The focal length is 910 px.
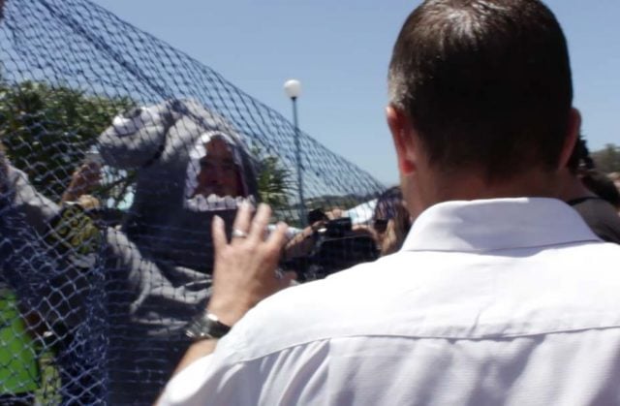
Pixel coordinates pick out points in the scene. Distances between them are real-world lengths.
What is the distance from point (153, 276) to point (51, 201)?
31cm

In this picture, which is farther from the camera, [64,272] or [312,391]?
[64,272]

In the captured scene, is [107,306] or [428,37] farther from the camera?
[107,306]

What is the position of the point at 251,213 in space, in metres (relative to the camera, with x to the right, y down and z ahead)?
(-0.10, 0.02, 1.49)

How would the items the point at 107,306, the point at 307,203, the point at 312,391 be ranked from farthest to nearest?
the point at 307,203, the point at 107,306, the point at 312,391

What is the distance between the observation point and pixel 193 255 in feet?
6.75

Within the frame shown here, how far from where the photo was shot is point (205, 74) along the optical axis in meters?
2.23

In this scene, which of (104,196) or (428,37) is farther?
(104,196)

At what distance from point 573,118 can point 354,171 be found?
55.4 inches

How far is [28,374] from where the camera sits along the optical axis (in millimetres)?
2172

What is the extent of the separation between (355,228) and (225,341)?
1379 mm

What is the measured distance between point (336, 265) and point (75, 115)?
0.73m

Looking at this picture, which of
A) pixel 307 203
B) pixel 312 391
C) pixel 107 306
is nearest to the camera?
pixel 312 391

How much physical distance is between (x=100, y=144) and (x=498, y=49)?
1176mm

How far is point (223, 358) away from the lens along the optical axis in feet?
3.42

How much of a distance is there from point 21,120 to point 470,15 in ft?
4.10

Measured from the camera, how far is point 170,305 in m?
2.03

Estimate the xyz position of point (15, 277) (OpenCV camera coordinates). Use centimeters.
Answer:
(-65, 17, 202)

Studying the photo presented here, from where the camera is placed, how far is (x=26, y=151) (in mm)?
2051

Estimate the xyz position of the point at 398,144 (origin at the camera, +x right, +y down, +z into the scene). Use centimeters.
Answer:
(11, -7, 117)

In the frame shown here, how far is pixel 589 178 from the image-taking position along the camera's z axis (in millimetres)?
2920

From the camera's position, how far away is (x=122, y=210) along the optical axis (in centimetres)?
202

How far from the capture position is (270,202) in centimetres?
222
